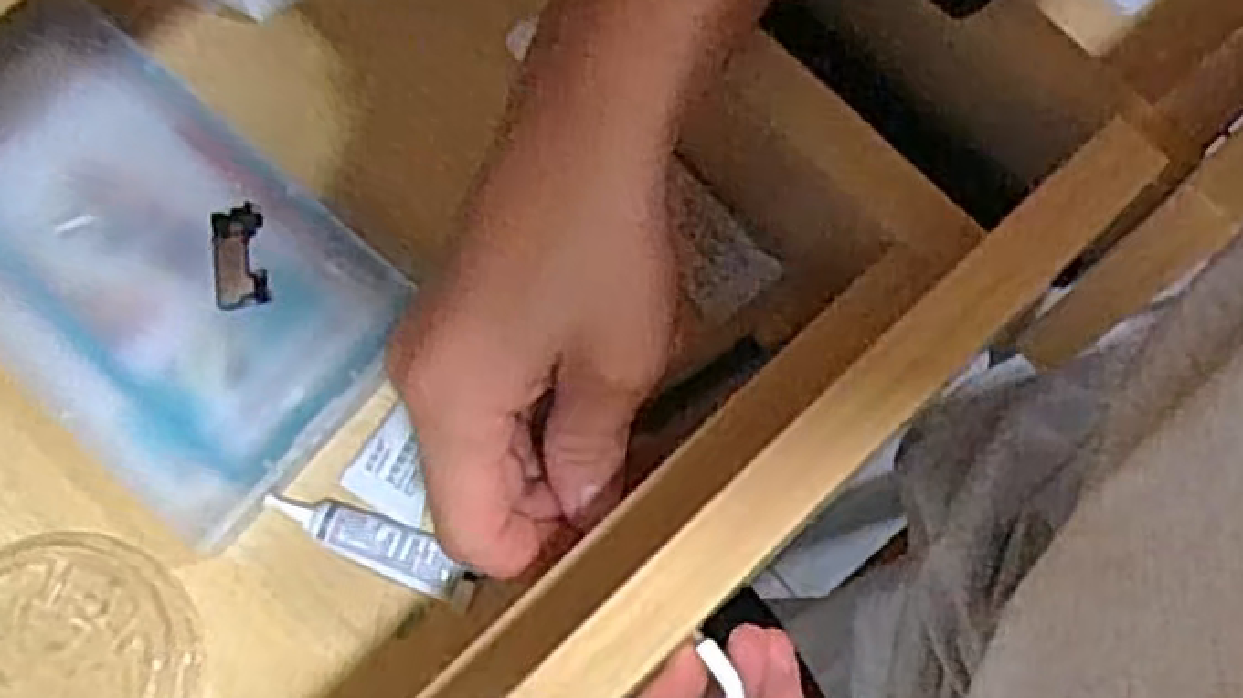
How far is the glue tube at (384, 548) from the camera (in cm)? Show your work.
Edges: (270, 498), (475, 588)
True size ~ 6.9 cm
Size in the image = sqrt((475 - 270)**2 + (588 - 498)**2) = 224 px
Focal length ~ 1190 px
Distance from the camera = focal length * true size / size in the image = 1190 * 6.9 / 224 = 36.7 cm
